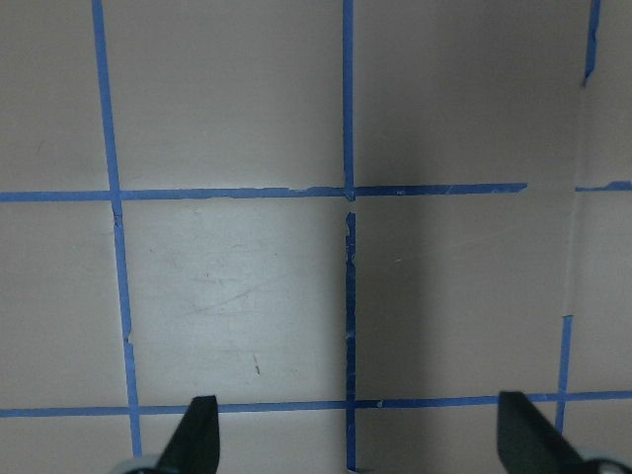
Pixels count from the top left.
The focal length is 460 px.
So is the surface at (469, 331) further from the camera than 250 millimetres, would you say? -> Yes.
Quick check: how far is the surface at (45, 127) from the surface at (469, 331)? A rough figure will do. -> Approximately 487 millimetres.
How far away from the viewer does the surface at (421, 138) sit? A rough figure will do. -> The surface at (421, 138) sits about 466 millimetres away.
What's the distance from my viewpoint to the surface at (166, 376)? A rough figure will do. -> The depth is 502 millimetres.
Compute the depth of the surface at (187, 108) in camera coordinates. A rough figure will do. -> It's about 454 millimetres away.
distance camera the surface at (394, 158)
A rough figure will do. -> It's about 469 millimetres away.
